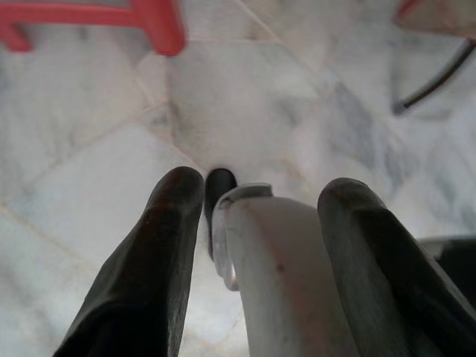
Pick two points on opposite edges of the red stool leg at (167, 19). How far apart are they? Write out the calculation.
True size ≈ 6.4 cm
Endpoints: (145, 31), (179, 14)
Size in the image = √((179 − 145)² + (31 − 14)²) = 38 px
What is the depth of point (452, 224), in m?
0.71
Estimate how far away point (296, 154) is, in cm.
65.0
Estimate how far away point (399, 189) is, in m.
0.69
